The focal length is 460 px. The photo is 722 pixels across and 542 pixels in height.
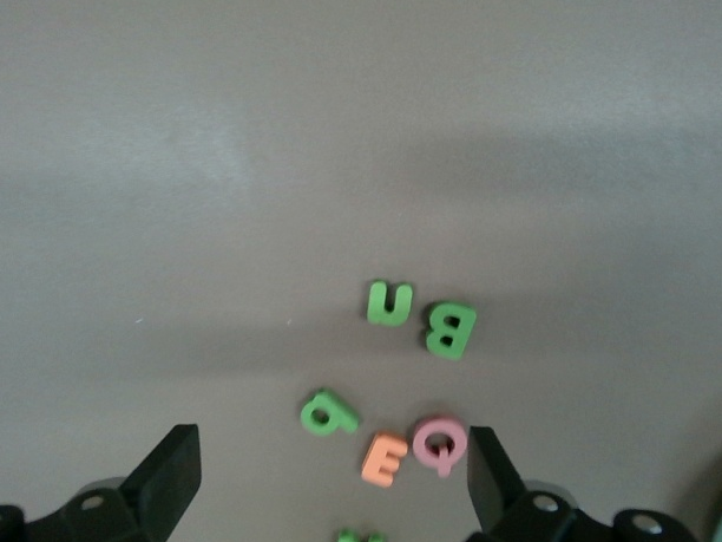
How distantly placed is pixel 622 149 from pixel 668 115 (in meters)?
0.028

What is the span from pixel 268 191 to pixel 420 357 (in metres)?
0.130

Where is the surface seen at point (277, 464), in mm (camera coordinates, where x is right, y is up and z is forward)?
(-53, -124, 290)

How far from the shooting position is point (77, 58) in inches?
9.35

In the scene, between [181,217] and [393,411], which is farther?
[393,411]

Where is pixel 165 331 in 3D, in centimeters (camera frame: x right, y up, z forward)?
(-11.6, -3.6, 27.1)

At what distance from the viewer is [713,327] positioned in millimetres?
264

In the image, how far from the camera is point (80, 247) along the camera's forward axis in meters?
0.260

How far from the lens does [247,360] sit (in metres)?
0.274

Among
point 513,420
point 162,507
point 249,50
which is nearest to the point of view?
point 162,507

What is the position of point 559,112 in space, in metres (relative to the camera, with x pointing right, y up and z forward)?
(0.104, 0.083, 0.239)

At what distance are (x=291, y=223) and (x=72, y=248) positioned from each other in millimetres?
127

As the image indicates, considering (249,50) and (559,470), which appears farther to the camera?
(559,470)

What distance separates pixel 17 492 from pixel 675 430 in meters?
0.426

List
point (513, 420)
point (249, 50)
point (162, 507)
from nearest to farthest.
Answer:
point (162, 507), point (249, 50), point (513, 420)

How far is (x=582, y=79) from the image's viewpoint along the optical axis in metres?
0.236

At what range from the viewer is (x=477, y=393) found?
0.907ft

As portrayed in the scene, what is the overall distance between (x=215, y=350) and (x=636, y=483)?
0.917 ft

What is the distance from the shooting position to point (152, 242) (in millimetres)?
259

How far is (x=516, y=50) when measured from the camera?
0.233 m

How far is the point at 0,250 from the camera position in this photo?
26.1 centimetres

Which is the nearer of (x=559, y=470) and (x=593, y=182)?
(x=593, y=182)

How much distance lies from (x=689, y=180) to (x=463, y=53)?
0.141 metres
